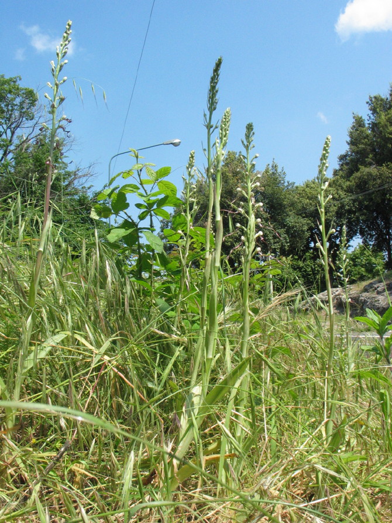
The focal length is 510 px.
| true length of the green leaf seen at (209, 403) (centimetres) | 18.0 |
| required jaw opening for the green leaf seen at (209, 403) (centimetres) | 3.2 |
